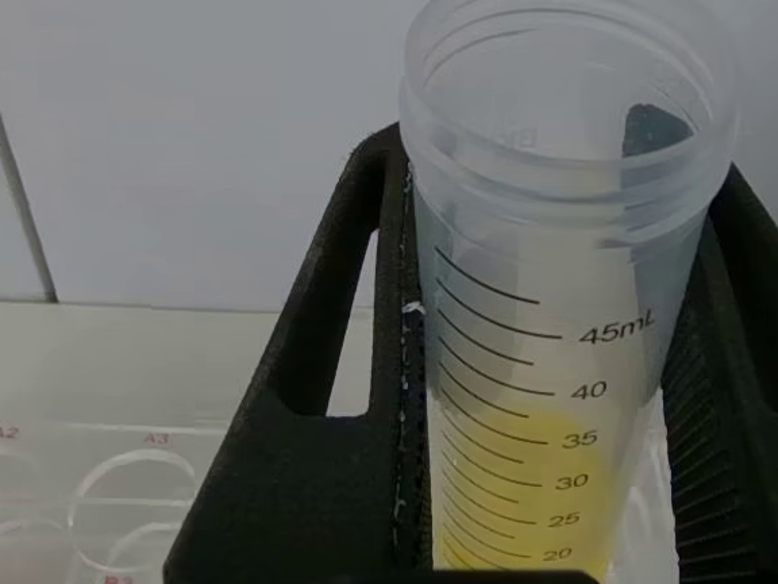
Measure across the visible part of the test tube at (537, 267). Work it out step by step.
Real size ~ 3.1 cm
Opposite edges: (419, 260), (688, 276)
Size in pixels = sqrt((688 - 419)**2 + (276 - 260)**2) = 269 px
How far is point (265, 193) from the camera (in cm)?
30.4
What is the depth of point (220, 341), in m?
0.335
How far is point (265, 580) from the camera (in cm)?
6.6
